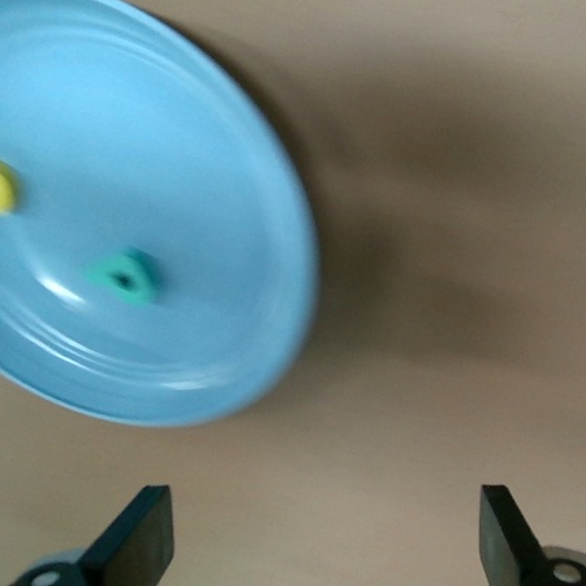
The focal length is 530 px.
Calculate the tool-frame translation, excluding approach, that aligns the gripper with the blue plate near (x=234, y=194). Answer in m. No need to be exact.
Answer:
left by 0.04 m / up by 0.10 m
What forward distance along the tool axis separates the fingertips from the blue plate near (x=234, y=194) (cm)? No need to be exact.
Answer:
7 cm
